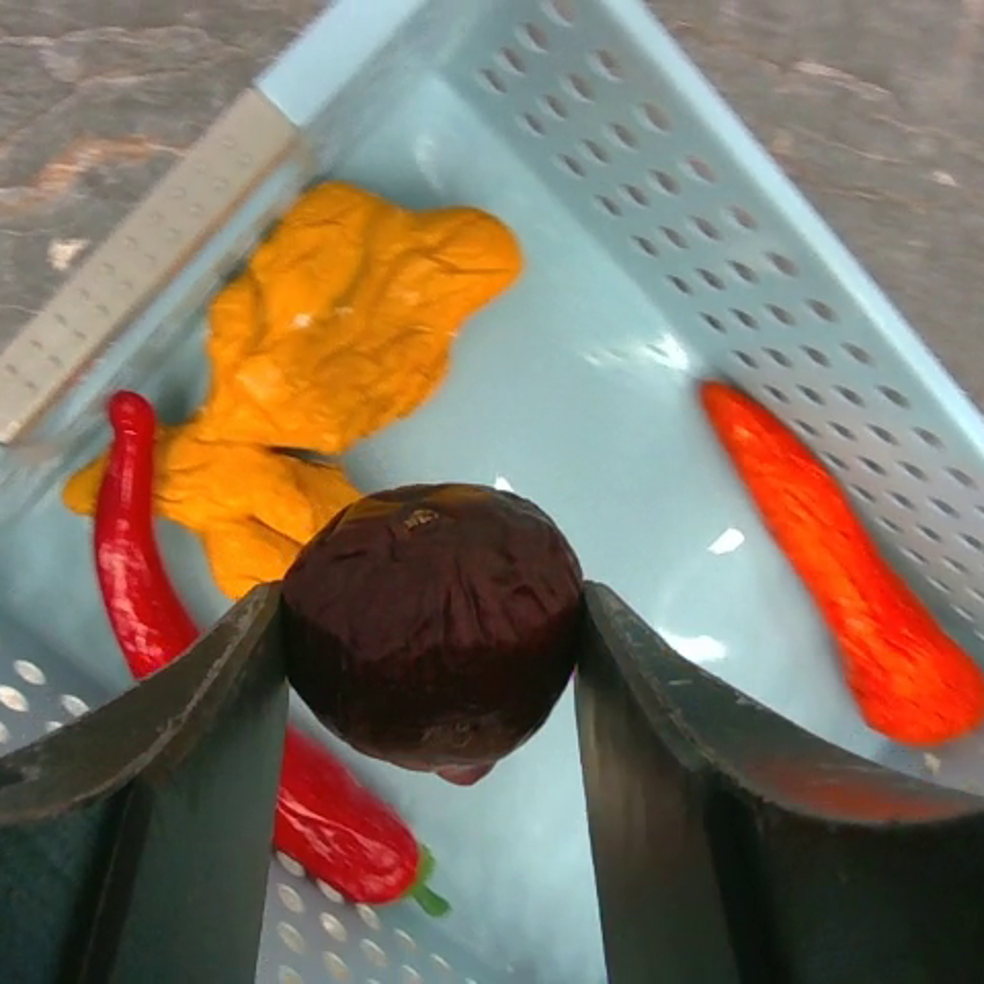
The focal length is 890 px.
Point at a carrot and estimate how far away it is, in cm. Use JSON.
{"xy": [919, 685], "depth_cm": 27.4}
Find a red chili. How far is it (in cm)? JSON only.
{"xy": [146, 613], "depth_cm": 21.9}
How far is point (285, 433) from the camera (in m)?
0.232
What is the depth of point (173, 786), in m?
0.076
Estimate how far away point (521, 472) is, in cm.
26.6
